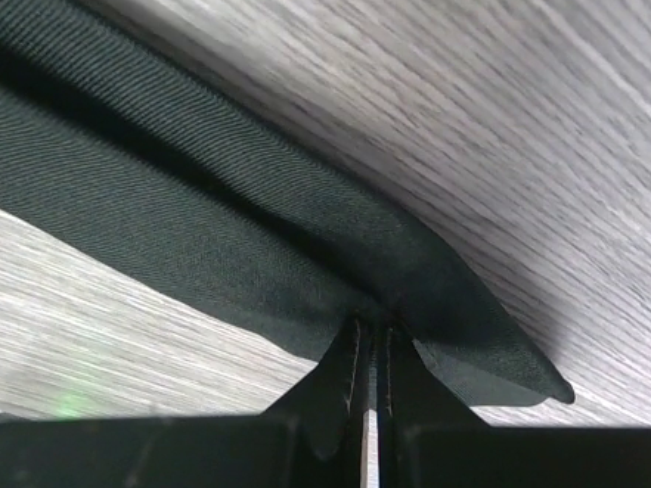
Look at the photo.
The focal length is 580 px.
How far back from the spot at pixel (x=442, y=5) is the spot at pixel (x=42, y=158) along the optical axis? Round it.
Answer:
About 3cm.
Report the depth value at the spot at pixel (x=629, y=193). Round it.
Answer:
I'd estimate 11cm.
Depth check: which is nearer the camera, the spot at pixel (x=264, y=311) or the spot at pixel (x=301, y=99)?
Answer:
The spot at pixel (x=301, y=99) is nearer the lens.
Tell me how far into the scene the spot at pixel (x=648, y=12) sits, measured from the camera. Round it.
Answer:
Roughly 8cm.
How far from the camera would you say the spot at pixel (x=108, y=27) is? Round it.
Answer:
Depth: 9cm.
